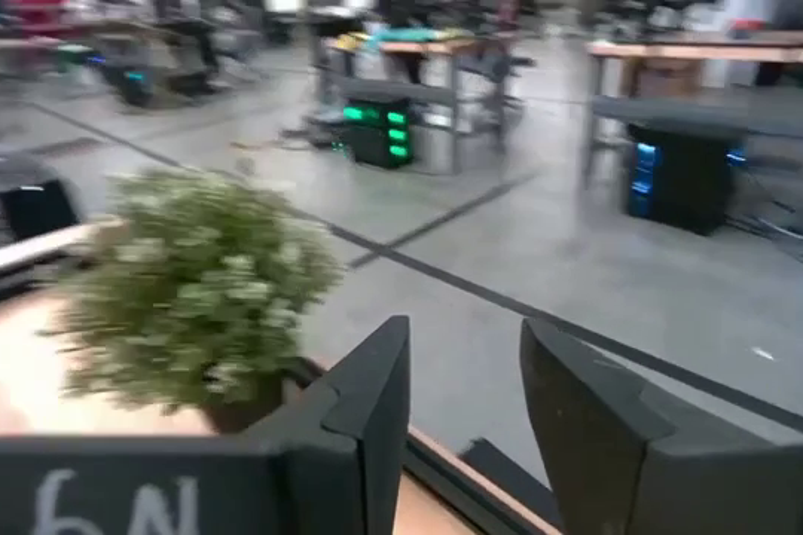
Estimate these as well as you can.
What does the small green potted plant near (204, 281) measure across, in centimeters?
It measures about 14.0 centimeters.
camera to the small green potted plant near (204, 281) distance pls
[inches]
The small green potted plant near (204, 281) sits about 11.2 inches away.
